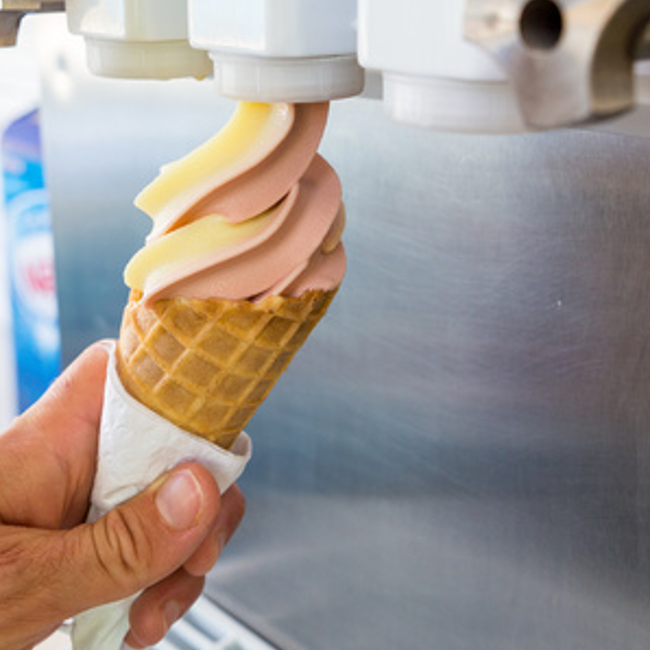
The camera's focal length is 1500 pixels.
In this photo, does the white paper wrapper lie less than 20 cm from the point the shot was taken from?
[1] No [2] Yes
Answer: 1
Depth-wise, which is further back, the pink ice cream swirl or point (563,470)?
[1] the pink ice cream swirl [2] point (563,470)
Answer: 2
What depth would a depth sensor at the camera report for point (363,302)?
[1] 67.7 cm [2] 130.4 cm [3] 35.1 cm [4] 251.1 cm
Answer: 1
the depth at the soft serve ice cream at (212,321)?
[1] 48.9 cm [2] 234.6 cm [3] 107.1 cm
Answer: 1
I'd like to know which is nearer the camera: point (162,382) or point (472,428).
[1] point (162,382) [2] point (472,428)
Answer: 1
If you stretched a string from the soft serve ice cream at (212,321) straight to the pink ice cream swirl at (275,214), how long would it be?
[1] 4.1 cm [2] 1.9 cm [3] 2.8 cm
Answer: 1
